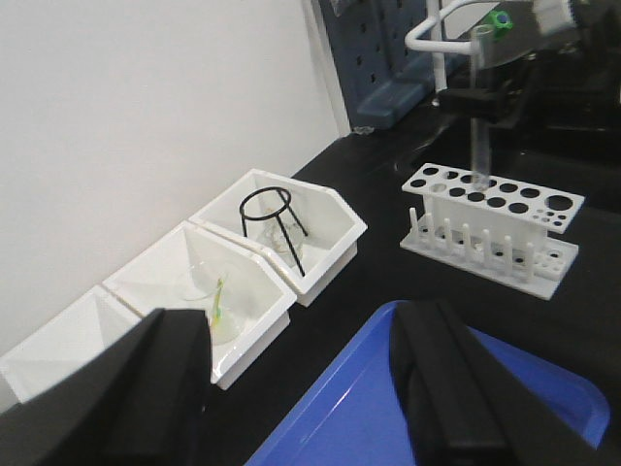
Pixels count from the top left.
How far from the camera would you say the surface at (525, 265) is (cm)? Digits only. -> 63.7
Locate a blue tray and estimate the distance from the camera (cm). -> (359, 417), 54.5 cm
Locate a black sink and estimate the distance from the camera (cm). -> Can't see any black sink.
Say the depth of the white rack. Use cm. Digits only. -> 63.5
